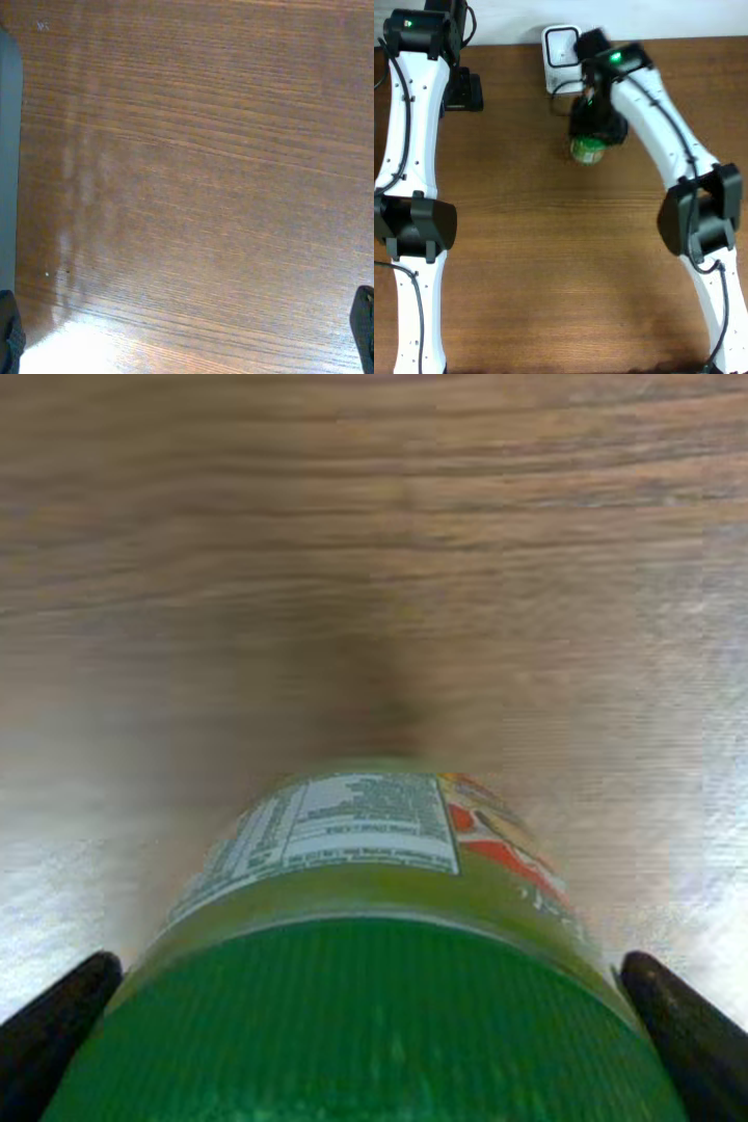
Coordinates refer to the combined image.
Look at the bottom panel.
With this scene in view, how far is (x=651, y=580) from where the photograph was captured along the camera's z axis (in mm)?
128

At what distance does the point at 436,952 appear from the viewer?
66 mm

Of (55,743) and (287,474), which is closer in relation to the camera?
(287,474)

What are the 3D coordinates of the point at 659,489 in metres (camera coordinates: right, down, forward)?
(0.052, -0.047, 0.122)

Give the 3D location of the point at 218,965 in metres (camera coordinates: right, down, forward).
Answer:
(-0.015, 0.021, 0.066)

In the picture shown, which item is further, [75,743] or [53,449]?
[75,743]

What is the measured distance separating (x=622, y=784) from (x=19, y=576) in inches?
5.37

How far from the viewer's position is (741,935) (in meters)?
0.154

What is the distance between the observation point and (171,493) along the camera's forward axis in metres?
0.133

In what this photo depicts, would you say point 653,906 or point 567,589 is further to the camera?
point 653,906

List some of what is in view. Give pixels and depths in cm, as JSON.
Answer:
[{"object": "jar", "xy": [349, 892], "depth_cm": 7.4}]

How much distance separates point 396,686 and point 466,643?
17mm

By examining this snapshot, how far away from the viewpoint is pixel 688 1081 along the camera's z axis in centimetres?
6.5

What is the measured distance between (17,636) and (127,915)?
2.92 inches

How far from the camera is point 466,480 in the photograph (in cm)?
12.6

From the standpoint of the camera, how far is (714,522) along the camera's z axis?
0.123 meters

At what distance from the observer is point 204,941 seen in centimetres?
7.0
